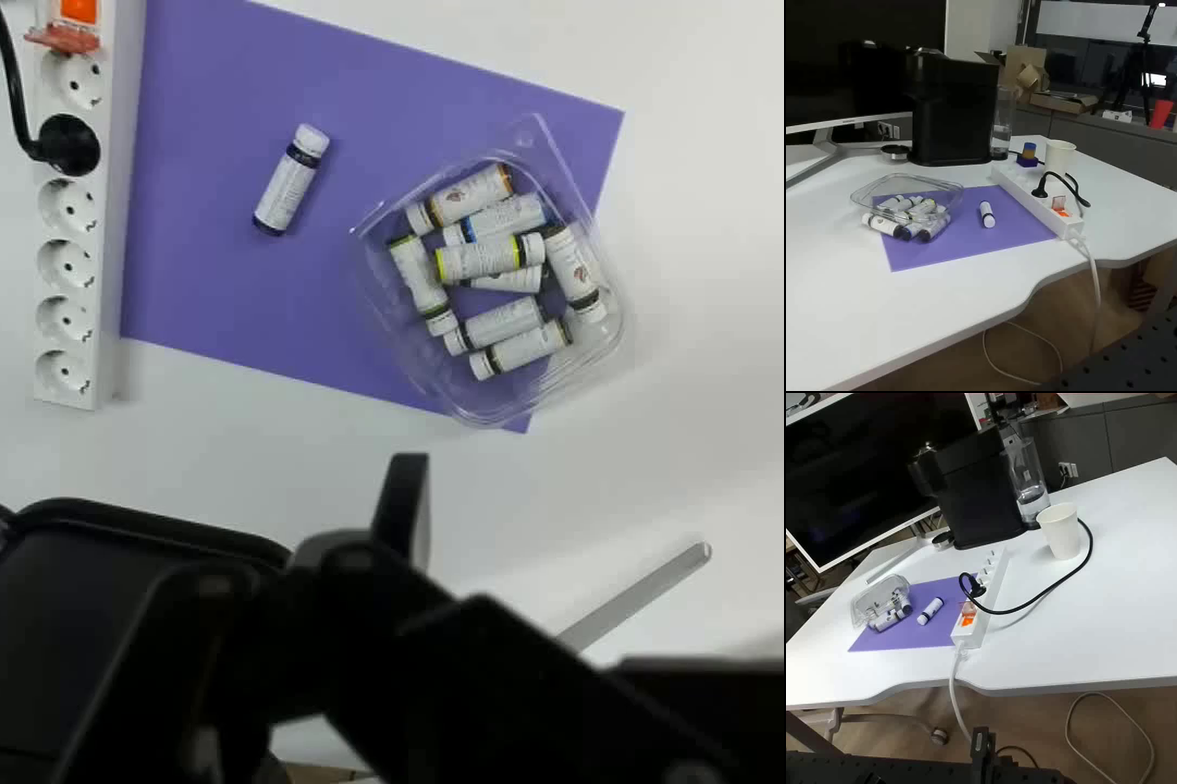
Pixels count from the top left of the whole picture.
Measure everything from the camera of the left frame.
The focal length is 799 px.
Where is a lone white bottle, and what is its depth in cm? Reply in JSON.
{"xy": [291, 180], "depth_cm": 54.6}
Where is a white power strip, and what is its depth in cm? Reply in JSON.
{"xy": [85, 219], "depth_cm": 55.3}
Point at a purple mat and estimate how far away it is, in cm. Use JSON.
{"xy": [245, 293], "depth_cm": 60.5}
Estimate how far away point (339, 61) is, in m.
0.538
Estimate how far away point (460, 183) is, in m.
0.553
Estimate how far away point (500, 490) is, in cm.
68.2
